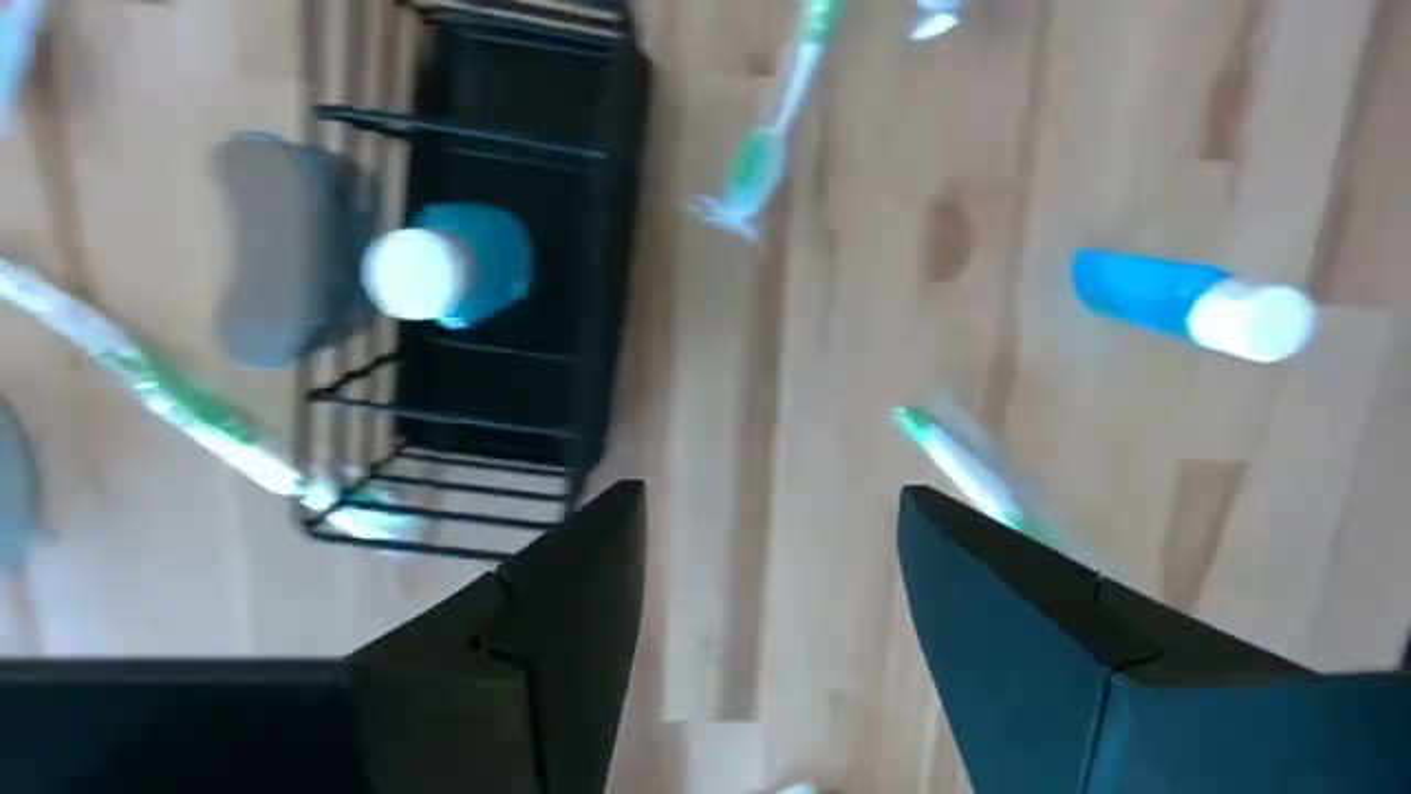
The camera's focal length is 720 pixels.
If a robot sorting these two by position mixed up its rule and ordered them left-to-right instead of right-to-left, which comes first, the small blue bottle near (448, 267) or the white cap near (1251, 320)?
the small blue bottle
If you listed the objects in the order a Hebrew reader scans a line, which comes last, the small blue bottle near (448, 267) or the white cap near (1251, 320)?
the small blue bottle
